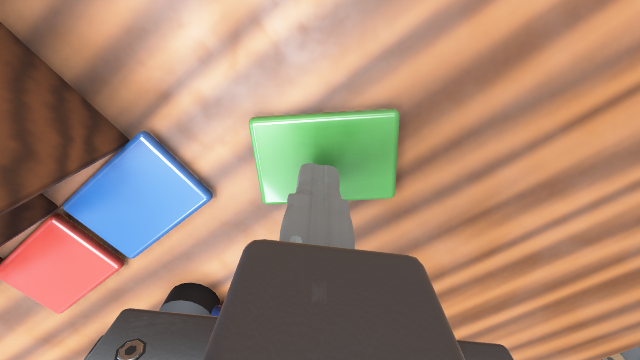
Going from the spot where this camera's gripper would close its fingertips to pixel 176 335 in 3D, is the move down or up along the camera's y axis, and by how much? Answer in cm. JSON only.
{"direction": "down", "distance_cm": 3.1}

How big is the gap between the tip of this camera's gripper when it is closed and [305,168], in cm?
1.5

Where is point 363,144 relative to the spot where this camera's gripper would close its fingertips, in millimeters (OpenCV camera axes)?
(27, -20, 7)

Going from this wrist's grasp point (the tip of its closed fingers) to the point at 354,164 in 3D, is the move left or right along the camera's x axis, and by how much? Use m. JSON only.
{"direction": "right", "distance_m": 0.023}

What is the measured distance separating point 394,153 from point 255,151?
8.5 cm

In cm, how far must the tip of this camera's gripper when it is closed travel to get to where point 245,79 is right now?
7.1

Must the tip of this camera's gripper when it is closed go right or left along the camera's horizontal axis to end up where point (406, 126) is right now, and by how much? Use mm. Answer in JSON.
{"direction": "right", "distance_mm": 54}

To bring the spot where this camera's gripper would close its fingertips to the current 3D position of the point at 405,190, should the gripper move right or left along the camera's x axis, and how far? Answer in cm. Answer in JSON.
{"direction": "right", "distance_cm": 6.0}

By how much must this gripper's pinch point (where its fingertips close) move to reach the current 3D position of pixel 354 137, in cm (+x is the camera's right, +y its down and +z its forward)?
(2.2, -2.4, 0.5)

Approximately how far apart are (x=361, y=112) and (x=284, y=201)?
7.6 centimetres

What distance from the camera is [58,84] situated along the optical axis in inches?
6.45

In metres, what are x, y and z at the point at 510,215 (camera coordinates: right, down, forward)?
(0.136, 0.025, 0.208)

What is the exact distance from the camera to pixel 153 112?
0.584ft

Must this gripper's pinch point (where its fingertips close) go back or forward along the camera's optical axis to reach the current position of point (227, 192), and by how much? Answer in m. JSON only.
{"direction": "forward", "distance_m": 0.033}

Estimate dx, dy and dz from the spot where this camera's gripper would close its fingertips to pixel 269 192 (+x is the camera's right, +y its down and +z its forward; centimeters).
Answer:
(-3.2, 1.0, 2.3)

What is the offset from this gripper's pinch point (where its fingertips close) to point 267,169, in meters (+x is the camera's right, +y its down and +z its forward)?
(-0.032, -0.005, 0.015)

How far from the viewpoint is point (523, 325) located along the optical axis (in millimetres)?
258

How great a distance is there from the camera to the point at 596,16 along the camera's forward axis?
15.3 centimetres

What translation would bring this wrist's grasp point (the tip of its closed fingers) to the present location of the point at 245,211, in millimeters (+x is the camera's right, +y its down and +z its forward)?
(-52, 24, 40)

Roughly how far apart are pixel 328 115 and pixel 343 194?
2.08 inches
